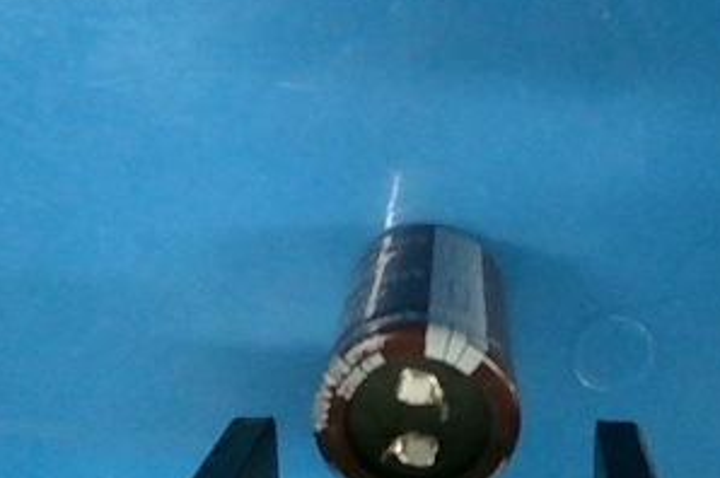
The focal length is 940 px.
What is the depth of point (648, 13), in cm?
16.9
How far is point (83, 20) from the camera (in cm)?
16.5
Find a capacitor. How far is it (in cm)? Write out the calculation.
Position in the image: (416, 409)
Edge pixels: (329, 365), (511, 365)
Size in the image = 511 − 329 = 182 px
Real size ≈ 2.6 cm
Depth = focal length × real size / size in the image = 940 × 2.6 / 182 = 13.4 cm
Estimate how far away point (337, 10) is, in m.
0.167
